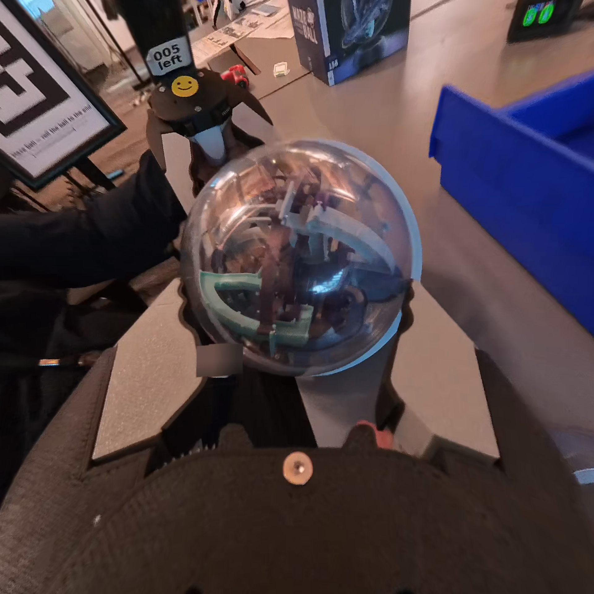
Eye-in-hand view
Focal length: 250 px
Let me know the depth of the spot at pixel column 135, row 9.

17.8 cm.

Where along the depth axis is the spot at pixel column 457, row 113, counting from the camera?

21.0 cm.

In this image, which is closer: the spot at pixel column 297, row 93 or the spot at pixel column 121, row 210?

The spot at pixel column 121, row 210.

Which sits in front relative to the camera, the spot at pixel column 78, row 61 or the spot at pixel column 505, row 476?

The spot at pixel column 505, row 476.

